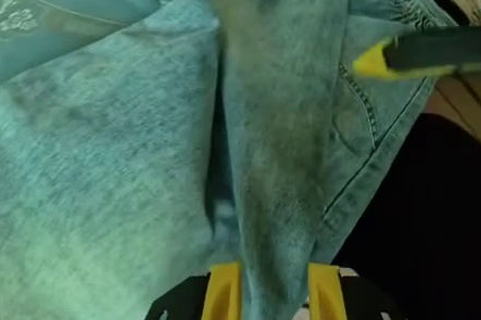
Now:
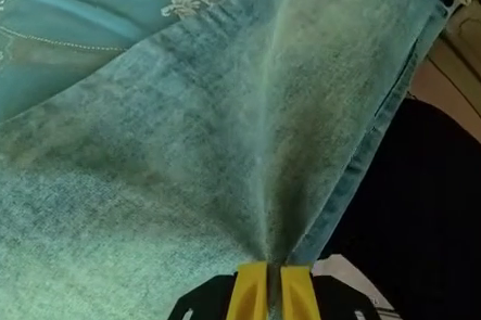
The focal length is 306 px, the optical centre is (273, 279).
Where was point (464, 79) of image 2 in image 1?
[470, 112]
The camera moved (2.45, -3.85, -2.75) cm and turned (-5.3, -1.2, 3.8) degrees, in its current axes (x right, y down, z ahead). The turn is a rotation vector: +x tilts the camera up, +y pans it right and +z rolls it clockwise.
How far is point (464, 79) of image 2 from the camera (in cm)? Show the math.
In image 1: (470, 112)
Lens distortion: too large to triangulate
Depth by eye ≈ 136.9 cm
